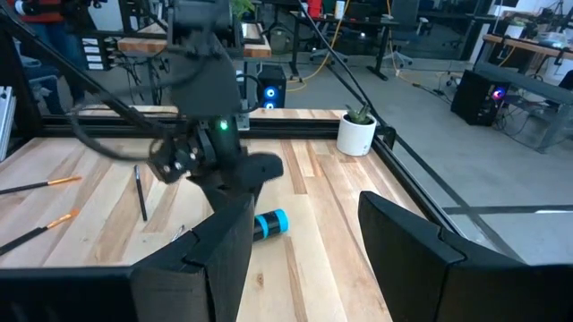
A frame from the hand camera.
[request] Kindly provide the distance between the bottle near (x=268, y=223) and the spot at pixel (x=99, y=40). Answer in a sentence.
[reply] The direct distance between the bottle near (x=268, y=223) and the spot at pixel (x=99, y=40) works out to 1686 mm.
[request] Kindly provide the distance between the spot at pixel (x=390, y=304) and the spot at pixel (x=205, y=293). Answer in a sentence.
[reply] The direct distance between the spot at pixel (x=390, y=304) and the spot at pixel (x=205, y=293) works out to 54 mm.
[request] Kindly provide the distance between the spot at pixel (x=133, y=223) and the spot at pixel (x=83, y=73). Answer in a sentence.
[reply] The direct distance between the spot at pixel (x=133, y=223) and the spot at pixel (x=83, y=73) works out to 344 mm.
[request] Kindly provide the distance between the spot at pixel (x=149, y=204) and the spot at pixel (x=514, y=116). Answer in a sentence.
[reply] The direct distance between the spot at pixel (x=149, y=204) and the spot at pixel (x=514, y=116) works out to 4073 mm.
